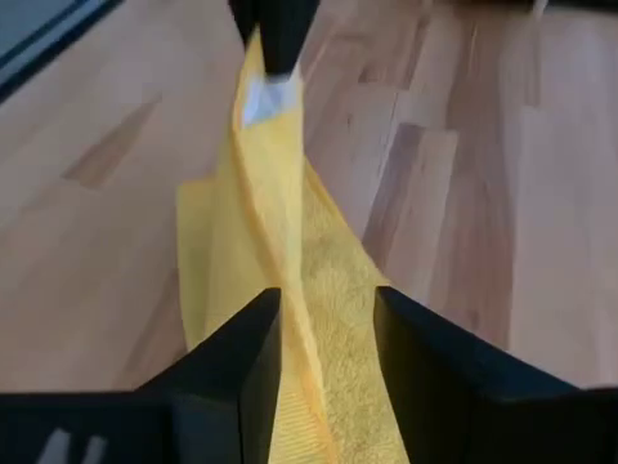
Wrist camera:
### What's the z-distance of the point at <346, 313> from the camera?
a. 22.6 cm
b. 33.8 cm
a

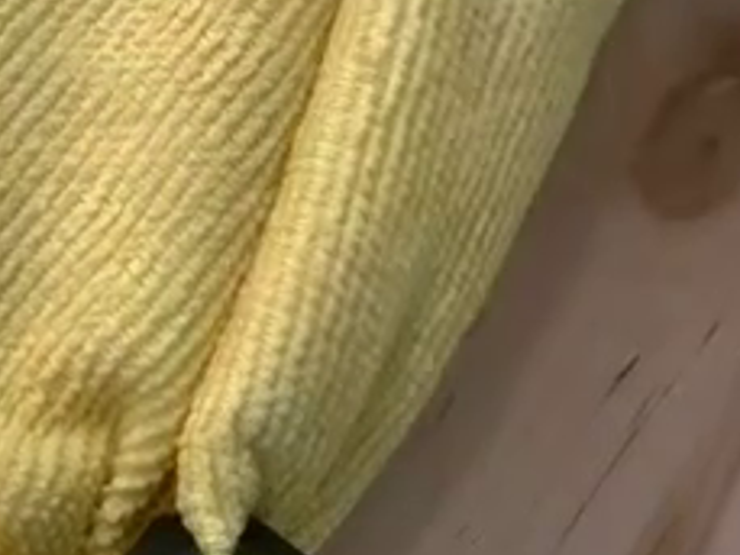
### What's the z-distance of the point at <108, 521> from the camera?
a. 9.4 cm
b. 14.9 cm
a

